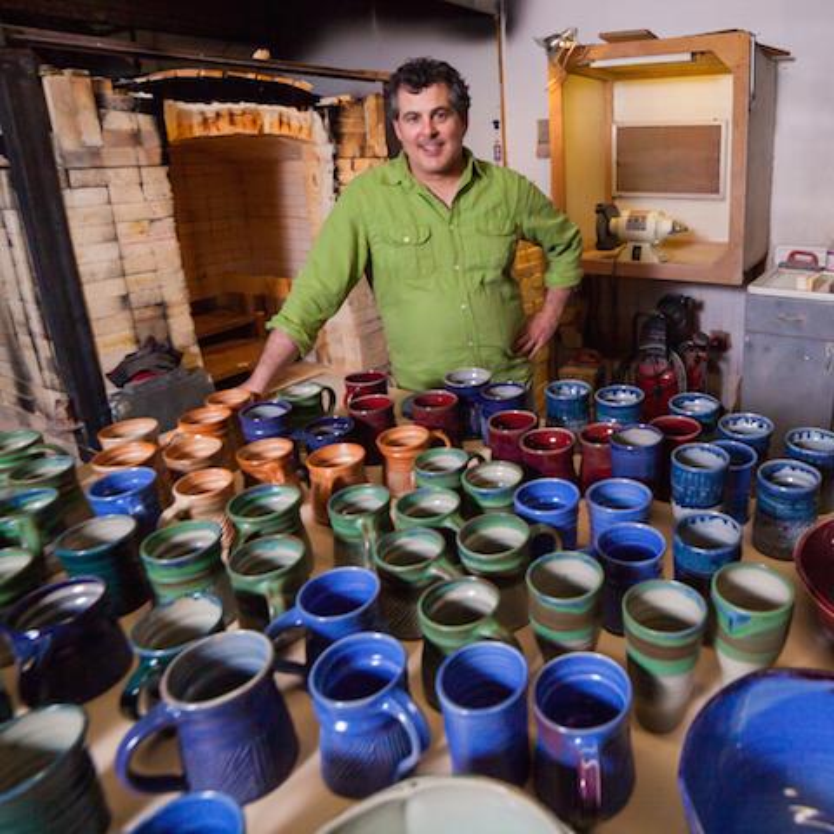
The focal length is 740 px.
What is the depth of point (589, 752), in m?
0.769
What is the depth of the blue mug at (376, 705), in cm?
80.5
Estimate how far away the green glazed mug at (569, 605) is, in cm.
93.5
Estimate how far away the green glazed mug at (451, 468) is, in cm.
134.5
